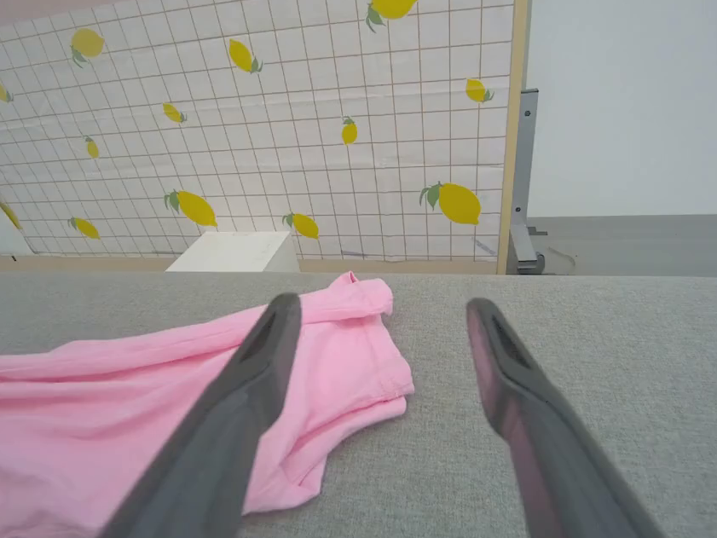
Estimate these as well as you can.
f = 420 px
distance camera pixel (66, 256)
114.8 centimeters

Could you check which is nearer to the camera, pixel (418, 118) or pixel (309, 399)?
Pixel (309, 399)

Identify the one closer to the camera: pixel (106, 229) or pixel (363, 148).
Pixel (363, 148)

depth from camera for pixel (161, 7)
73.5 centimeters

Give the 3D distance separating pixel (363, 148) and pixel (66, 256).
89.7 centimeters

How far away from the viewer does pixel (695, 532) sit?
16.9 centimeters

